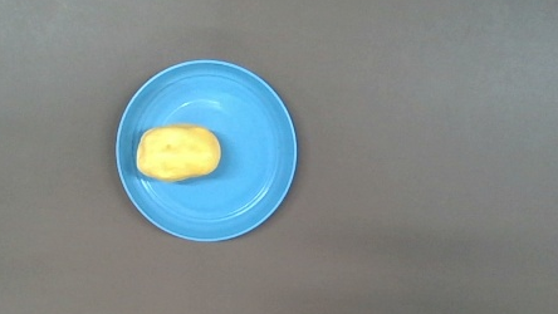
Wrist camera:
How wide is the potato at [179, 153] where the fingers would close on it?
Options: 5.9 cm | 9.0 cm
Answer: 5.9 cm
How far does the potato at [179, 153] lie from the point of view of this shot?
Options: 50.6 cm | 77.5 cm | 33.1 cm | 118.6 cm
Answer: 50.6 cm
